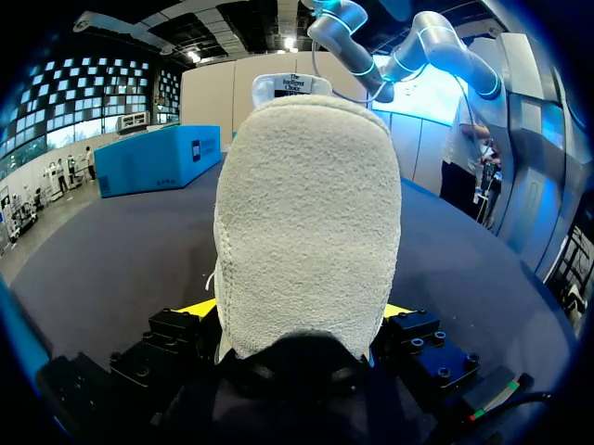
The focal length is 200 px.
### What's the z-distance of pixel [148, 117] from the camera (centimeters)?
246.7 centimeters

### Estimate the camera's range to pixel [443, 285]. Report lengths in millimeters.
149 millimeters

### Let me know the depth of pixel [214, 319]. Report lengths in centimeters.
8.2 centimeters

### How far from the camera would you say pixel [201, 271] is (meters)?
0.162 meters

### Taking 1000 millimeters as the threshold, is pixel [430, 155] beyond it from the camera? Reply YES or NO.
YES

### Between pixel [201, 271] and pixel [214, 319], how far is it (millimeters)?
93 millimeters

